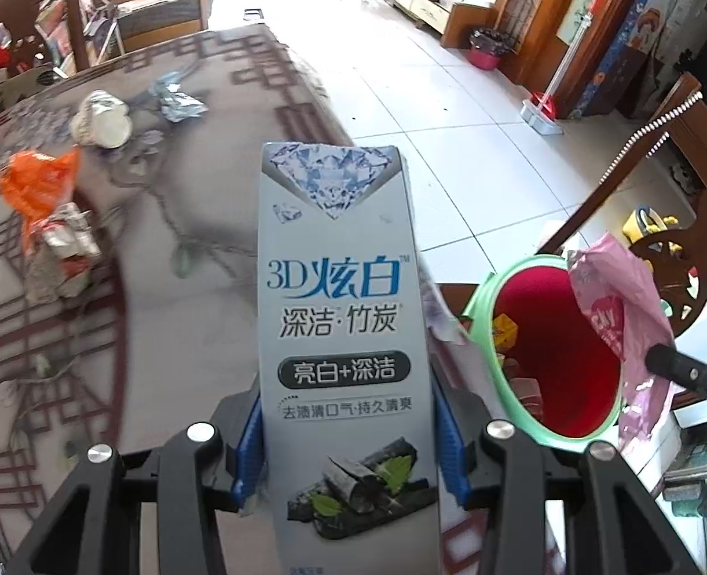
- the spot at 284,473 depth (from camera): 8.6 cm
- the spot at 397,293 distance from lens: 10.3 cm
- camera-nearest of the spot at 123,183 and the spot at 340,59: The spot at 123,183
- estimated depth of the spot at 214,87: 36.9 cm
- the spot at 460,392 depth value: 9.8 cm
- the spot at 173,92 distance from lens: 32.9 cm
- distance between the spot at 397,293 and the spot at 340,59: 212.1 cm
